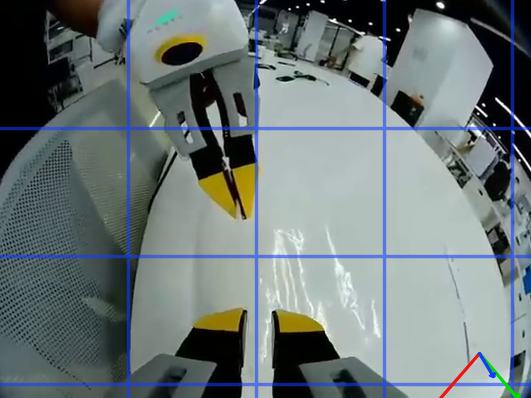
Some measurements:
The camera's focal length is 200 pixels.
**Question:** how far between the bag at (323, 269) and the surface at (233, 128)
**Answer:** 19.7 centimeters

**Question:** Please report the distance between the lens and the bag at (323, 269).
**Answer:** Estimated at 24.0 centimeters.

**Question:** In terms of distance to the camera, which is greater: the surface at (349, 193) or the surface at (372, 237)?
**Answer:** I'd go with the surface at (349, 193).

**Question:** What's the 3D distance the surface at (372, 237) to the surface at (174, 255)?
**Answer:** Roughly 29.4 centimeters.

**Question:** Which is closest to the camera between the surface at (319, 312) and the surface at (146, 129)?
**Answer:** The surface at (319, 312) is nearer.

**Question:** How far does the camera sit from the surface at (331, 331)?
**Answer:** Its depth is about 18.8 centimeters.

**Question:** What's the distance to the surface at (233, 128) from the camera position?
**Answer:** The surface at (233, 128) sits about 15.2 centimeters away.

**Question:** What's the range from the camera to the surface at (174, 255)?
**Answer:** Depth: 20.4 centimeters.

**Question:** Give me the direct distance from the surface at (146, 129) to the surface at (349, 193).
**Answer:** My estimate is 36.9 centimeters.

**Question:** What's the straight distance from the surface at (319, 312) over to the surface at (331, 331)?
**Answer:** 2.9 centimeters

